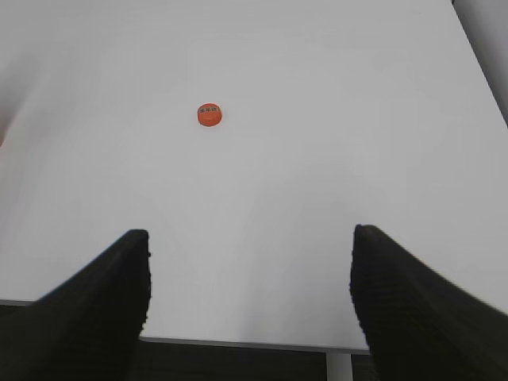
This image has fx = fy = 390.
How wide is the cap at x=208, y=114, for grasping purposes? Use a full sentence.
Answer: Measured across, the cap at x=208, y=114 comes to 3.0 centimetres.
